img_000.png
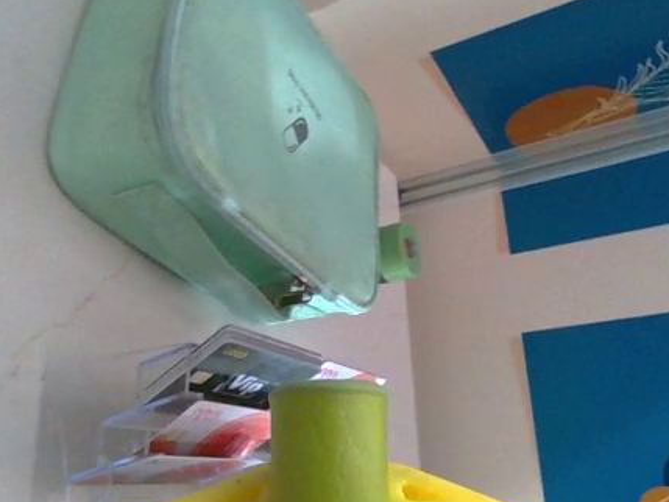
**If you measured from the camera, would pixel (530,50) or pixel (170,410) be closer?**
pixel (170,410)

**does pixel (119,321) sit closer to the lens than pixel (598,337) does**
yes

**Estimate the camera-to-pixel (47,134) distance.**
roughly 34.5 centimeters

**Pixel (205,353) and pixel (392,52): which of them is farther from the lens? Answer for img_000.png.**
pixel (392,52)

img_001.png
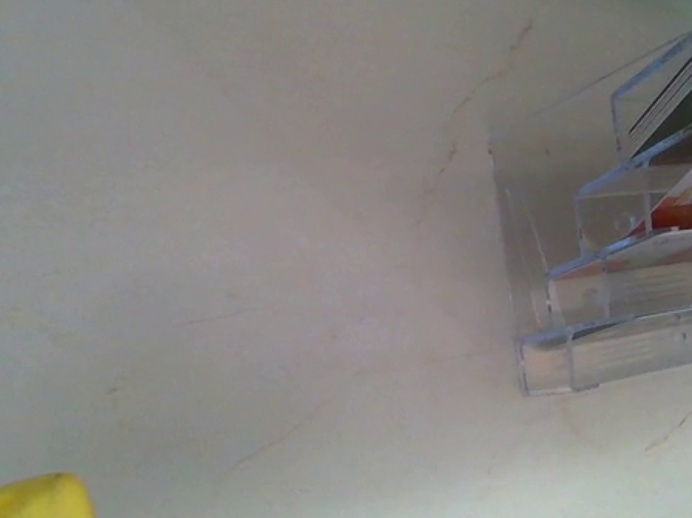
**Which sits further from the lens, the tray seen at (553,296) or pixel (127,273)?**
the tray seen at (553,296)

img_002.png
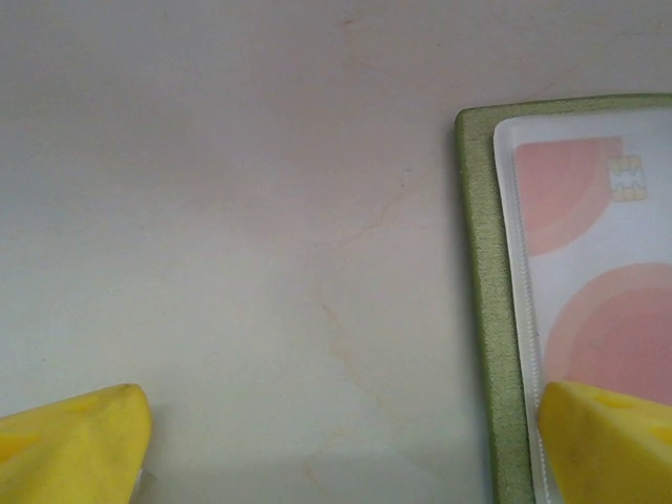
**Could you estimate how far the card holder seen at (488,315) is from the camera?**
roughly 10.7 centimeters

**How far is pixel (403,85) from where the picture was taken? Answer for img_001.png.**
roughly 22.7 centimeters

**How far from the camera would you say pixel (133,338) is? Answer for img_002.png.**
roughly 10.4 centimeters

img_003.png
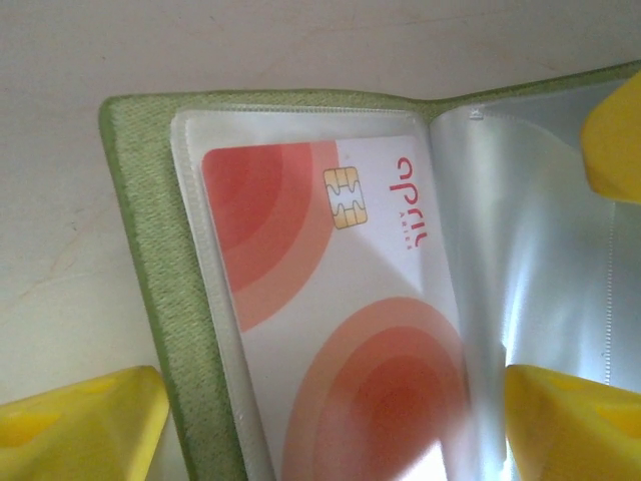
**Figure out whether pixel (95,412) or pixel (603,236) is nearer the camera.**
pixel (95,412)

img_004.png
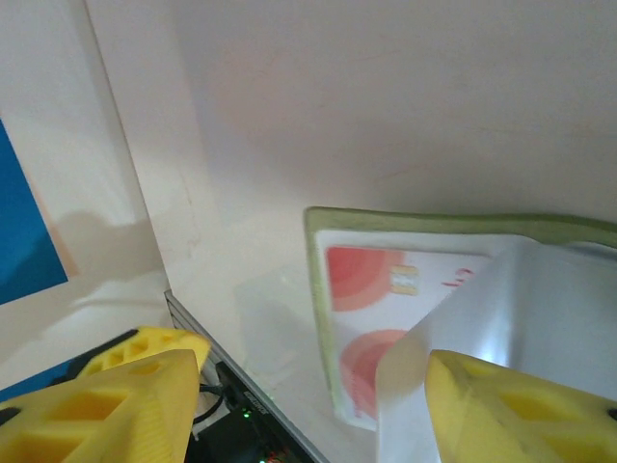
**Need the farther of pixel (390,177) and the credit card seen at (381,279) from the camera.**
pixel (390,177)

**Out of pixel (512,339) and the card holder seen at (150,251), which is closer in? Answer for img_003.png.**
the card holder seen at (150,251)

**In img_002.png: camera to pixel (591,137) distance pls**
roughly 11.0 centimeters

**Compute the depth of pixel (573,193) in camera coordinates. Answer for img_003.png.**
roughly 11.2 centimeters

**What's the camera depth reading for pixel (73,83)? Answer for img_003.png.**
roughly 9.3 centimeters

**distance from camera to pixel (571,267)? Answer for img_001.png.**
roughly 20.1 centimeters

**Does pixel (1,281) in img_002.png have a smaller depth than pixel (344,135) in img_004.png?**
yes

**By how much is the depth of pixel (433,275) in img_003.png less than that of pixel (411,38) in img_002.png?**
2.3 centimeters

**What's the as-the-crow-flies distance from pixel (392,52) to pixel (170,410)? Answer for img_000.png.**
roughly 50.1 centimeters

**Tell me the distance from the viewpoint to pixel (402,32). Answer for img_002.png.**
roughly 11.5 centimeters

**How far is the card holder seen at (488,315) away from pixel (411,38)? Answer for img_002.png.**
roughly 7.9 centimeters

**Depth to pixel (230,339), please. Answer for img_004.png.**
roughly 42.8 centimeters

